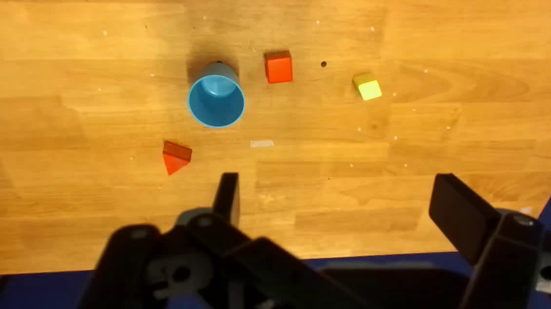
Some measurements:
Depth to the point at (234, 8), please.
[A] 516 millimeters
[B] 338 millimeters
[A]
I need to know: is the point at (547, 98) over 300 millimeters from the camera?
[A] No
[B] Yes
[B]
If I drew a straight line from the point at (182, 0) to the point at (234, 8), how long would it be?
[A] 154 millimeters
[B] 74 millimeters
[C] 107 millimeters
[B]
